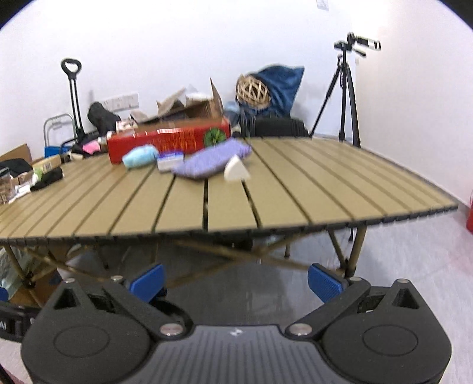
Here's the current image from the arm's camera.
If the white wedge is nudged a bit to the right in the camera view, does the horizontal gap between it and the light blue plush shrink?
1: no 2: yes
=> 1: no
Does dragging the trolley handle leftward take it away from the middle of the image?
1: yes 2: no
=> 1: yes
Reading the scene left to right like a line of text, which comes first, the white wedge or the light blue plush?
1: the white wedge 2: the light blue plush
=> 2: the light blue plush
Is the trolley handle lost if only the right half of the frame is kept?
1: yes 2: no
=> 1: yes
